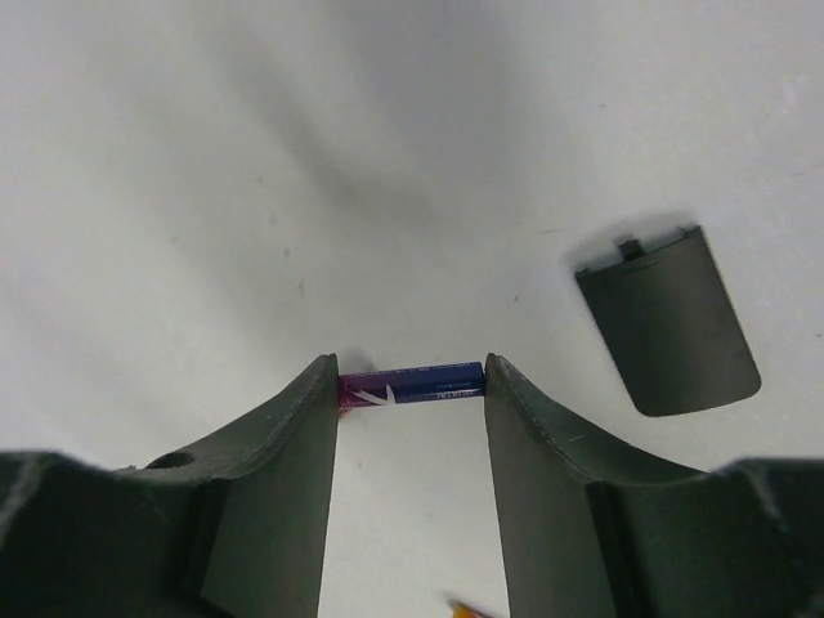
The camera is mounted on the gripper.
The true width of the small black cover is four centimetres.
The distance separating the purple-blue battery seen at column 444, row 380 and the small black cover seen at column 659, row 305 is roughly seven centimetres.
